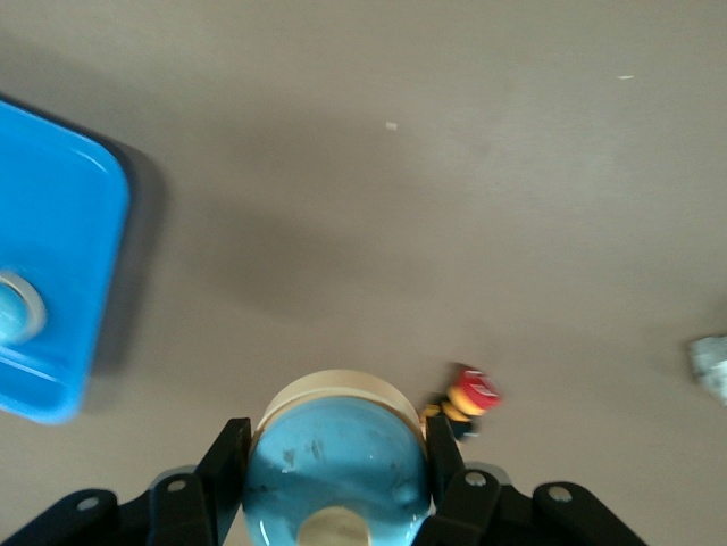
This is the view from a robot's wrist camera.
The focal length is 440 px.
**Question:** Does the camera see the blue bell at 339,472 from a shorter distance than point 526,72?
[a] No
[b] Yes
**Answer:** b

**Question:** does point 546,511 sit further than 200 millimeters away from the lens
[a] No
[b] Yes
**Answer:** a

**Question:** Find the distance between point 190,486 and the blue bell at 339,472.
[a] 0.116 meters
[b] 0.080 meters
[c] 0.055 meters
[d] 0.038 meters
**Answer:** d

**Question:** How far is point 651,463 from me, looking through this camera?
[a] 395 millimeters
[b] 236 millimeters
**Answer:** a

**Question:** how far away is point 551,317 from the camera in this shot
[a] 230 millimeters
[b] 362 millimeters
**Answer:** b

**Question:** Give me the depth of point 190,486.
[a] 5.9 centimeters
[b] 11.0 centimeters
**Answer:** b

